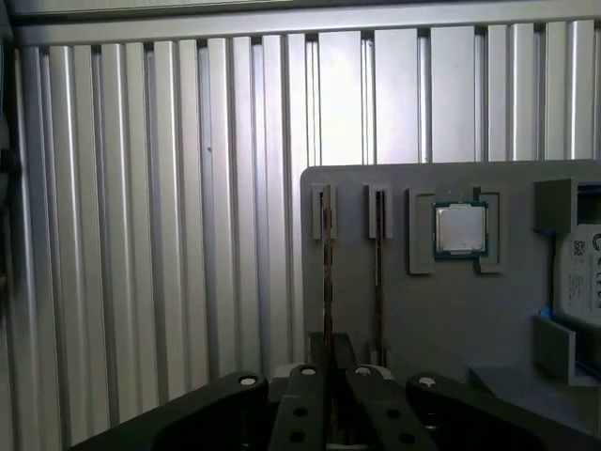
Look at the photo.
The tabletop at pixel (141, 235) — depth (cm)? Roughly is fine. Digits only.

27

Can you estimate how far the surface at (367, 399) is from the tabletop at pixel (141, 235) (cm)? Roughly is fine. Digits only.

23

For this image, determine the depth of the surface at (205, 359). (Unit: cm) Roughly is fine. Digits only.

27

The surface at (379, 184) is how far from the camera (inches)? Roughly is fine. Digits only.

10

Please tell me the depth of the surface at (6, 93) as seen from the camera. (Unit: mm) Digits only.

272

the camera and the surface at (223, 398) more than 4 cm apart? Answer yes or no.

Yes.

